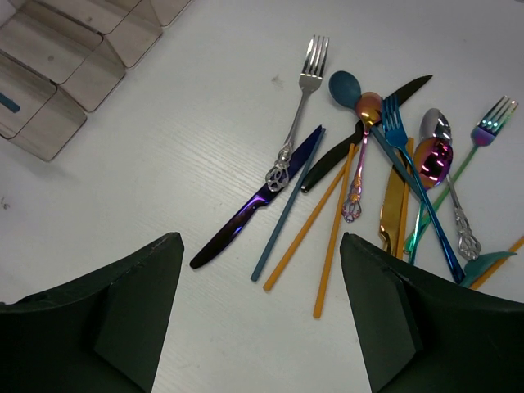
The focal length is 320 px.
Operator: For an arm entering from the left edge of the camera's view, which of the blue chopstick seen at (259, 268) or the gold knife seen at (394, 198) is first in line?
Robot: The blue chopstick
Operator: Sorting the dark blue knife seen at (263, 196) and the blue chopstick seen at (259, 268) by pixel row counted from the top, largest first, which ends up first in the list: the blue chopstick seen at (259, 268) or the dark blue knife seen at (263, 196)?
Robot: The blue chopstick
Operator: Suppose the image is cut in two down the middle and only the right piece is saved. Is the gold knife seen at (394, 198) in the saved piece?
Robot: Yes
